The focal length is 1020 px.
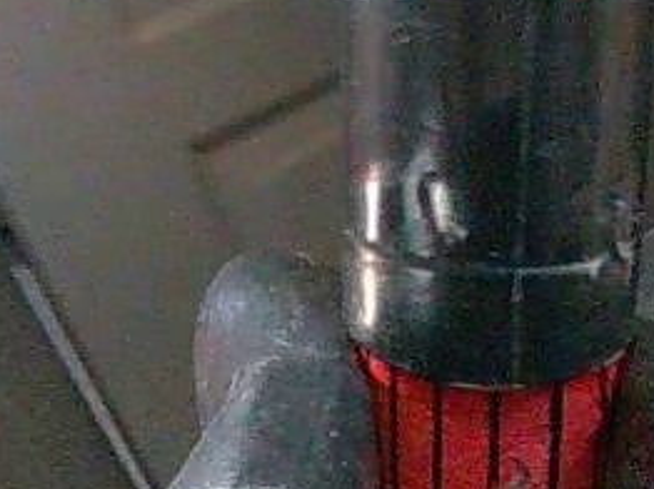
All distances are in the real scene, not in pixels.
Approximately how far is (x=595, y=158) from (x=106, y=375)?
0.606m

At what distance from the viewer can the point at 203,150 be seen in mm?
692

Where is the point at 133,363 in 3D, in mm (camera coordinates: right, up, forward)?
(-122, -76, 655)

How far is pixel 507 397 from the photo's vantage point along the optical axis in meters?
0.072

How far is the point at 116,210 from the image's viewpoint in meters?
0.661

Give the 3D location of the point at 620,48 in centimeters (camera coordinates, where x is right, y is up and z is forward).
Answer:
(1.9, 1.3, 6.5)

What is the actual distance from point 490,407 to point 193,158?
24.68 inches

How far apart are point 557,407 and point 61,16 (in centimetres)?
62.9

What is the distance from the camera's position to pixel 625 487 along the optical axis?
73 mm

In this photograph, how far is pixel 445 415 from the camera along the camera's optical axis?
2.89 inches

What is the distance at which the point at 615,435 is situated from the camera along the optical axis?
0.252ft

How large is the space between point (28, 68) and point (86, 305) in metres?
0.150

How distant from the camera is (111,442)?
2.140 ft

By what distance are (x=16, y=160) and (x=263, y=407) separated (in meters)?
0.592

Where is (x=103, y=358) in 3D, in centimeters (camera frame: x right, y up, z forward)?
(-13.9, -7.1, 64.6)

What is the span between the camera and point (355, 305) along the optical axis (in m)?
0.076

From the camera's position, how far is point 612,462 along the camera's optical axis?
0.252 ft

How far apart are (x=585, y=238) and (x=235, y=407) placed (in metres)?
0.028
